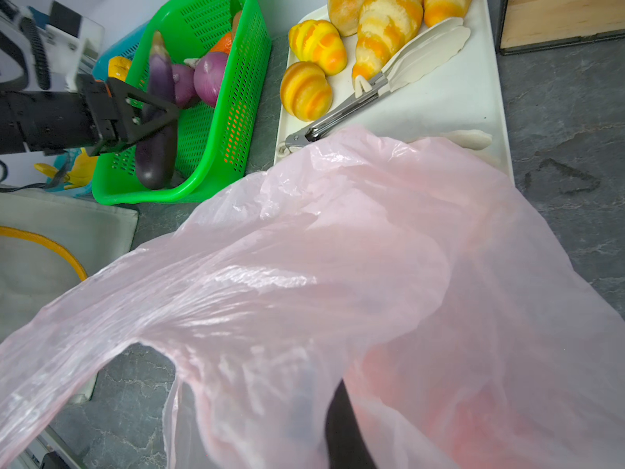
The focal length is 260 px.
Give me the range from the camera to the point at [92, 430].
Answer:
Roughly 447 mm.
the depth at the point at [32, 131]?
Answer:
It's about 270 mm away.
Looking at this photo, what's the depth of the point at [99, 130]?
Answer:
The point at [99, 130] sits about 292 mm away.
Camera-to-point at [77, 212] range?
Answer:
Around 469 mm.
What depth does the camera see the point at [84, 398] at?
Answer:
It's about 473 mm away.
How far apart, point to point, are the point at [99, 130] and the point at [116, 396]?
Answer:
About 386 mm, straight-line.
